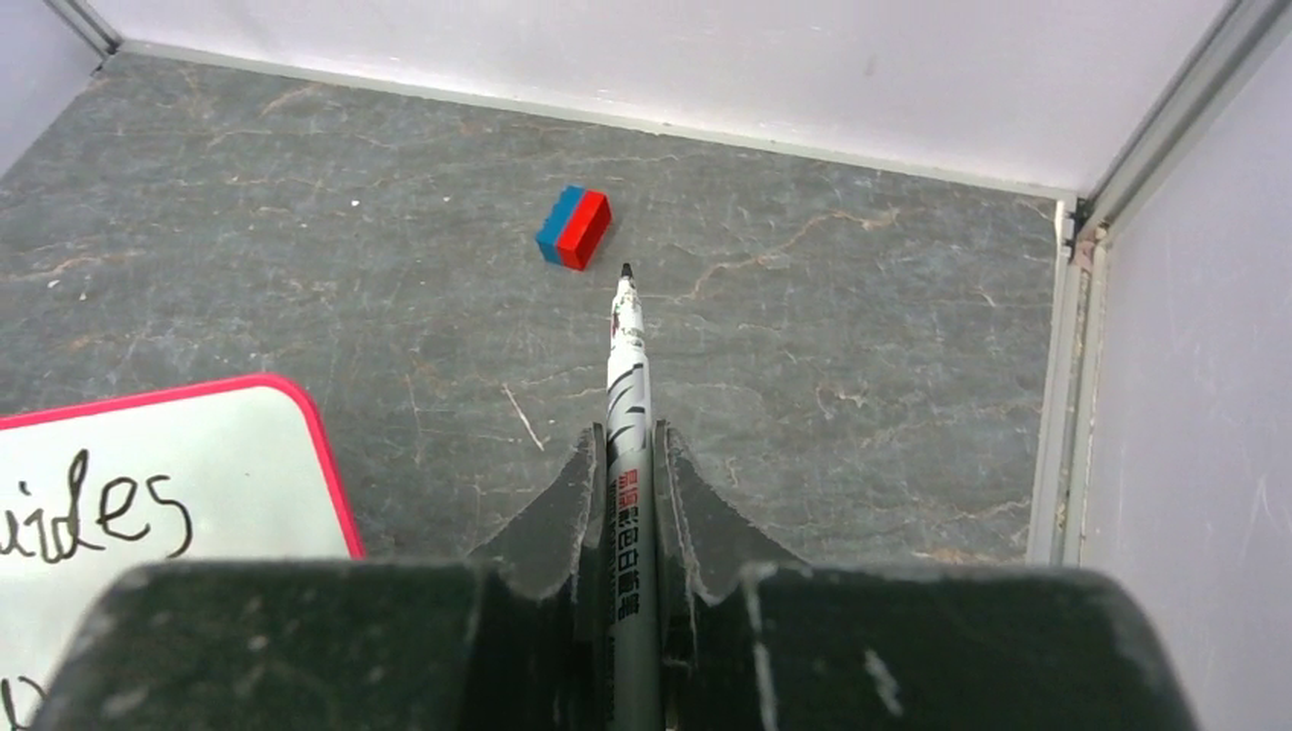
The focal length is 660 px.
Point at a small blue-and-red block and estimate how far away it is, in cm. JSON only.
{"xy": [576, 224], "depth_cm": 56.7}
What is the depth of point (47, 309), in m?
0.66
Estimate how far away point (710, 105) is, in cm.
62.3
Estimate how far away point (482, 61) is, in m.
0.68
